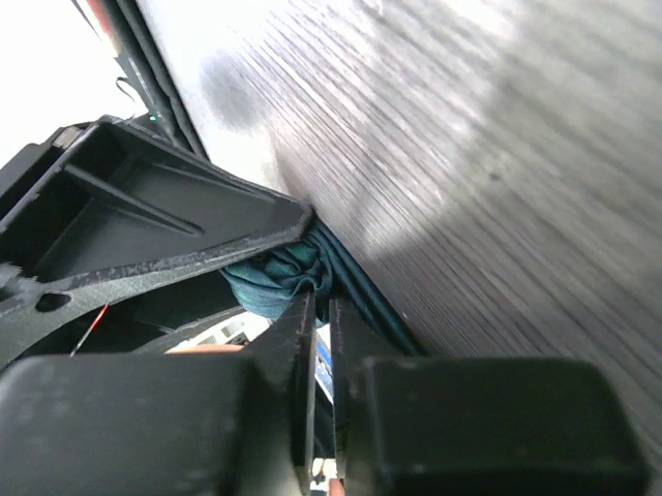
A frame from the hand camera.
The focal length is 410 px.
Compute the depth of the surface at (154, 191) in camera coordinates. Report lengths in cm.
About 14.3 cm.

From this vantage point, how far off is the surface at (68, 336), in cm?
About 15.8 cm.

What's the distance from my viewpoint to the surface at (153, 191), in cm?
About 14.3 cm.

The surface at (153, 191) and the surface at (68, 336): distance, in cm?
About 7.0 cm.

camera to the surface at (130, 336) distance pls
Report lengths in cm.
About 16.1 cm.

Depth to the surface at (184, 313), please. Report lengths in cm.
About 16.3 cm.

please estimate depth for the surface at (400, 153)
Report lengths in cm.
About 6.9 cm.

Depth estimate for the surface at (170, 365), please. Report lengths in cm.
About 3.4 cm.

